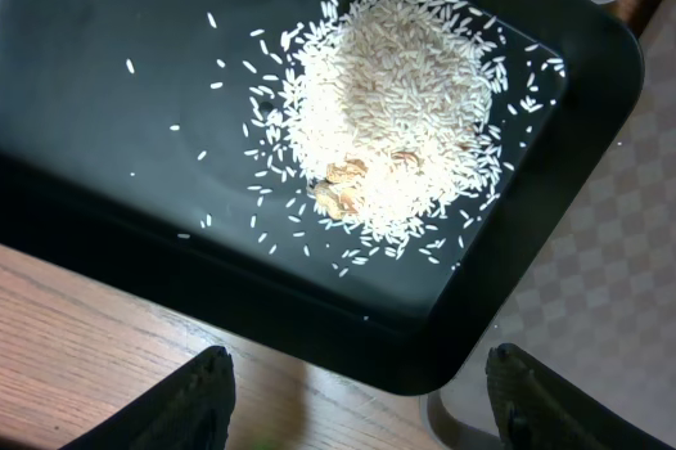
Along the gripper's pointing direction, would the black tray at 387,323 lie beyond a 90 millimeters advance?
yes
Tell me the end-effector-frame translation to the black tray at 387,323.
right 1.7 centimeters, down 8.5 centimeters, forward 11.7 centimeters
